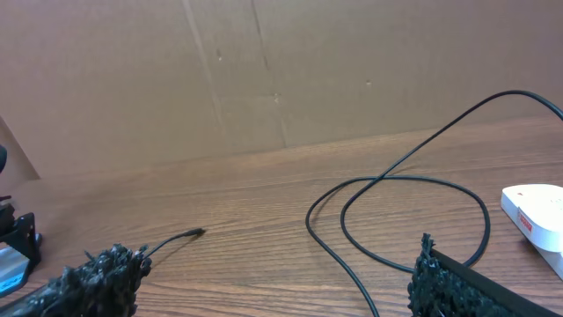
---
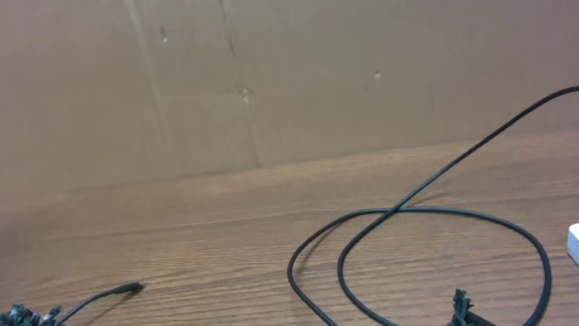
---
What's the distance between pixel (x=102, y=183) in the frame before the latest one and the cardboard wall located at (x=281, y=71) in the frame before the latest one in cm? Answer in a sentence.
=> distance from pixel (x=102, y=183) in the frame before the latest one to the cardboard wall located at (x=281, y=71) in the frame before the latest one is roughly 54.8 cm
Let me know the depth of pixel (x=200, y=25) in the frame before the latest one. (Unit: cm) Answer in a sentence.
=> From the lens, pixel (x=200, y=25) in the frame before the latest one is about 58.5 cm away.
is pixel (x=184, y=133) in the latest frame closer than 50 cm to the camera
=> no
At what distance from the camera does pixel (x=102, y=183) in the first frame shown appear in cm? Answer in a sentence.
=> Along the camera's viewing axis, pixel (x=102, y=183) in the first frame shown is 73.9 cm out.
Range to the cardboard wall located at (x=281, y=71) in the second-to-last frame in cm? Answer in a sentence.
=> The cardboard wall located at (x=281, y=71) in the second-to-last frame appears at a camera distance of 59.1 cm.
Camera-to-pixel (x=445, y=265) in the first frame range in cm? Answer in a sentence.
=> The distance from the camera to pixel (x=445, y=265) in the first frame comes out to 8.0 cm.
